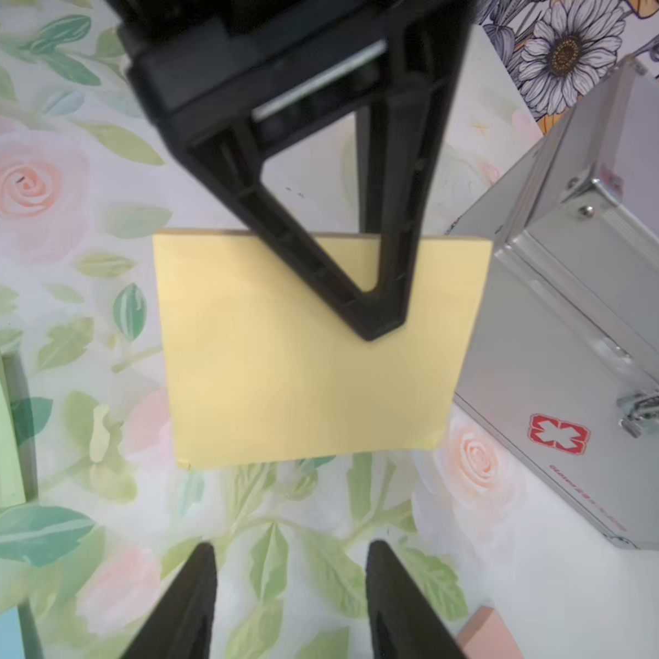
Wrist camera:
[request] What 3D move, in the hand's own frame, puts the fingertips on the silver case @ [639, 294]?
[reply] right 6.4 in / up 1.2 in / forward 4.1 in
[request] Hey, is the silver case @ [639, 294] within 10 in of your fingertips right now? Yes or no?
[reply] yes
